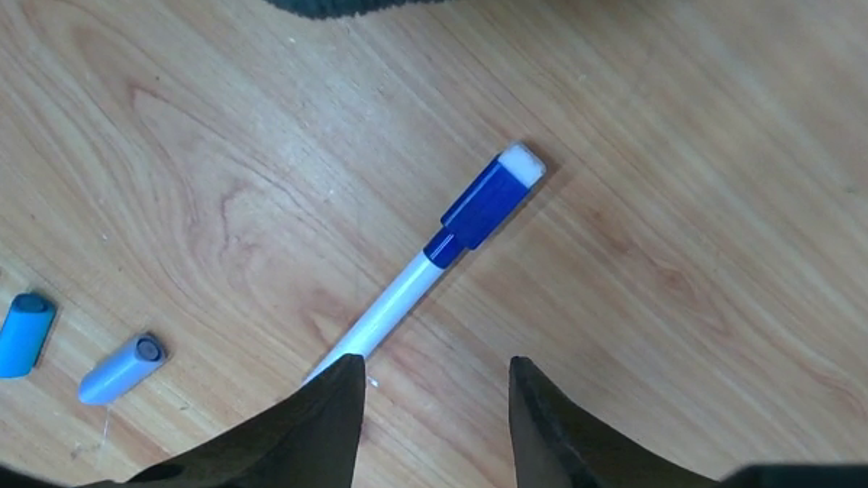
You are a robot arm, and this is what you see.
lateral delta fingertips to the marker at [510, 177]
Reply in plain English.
Relative to the jaws, the side-to-side position of the marker at [510, 177] is 20 millimeters right.
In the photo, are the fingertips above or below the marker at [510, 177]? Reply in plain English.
In the photo, the fingertips are below the marker at [510, 177].
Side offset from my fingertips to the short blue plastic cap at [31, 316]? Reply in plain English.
For the fingers to line up with the short blue plastic cap at [31, 316], the hand should shift 137 millimeters left.
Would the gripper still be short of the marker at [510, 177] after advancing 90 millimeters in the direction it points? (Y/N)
N
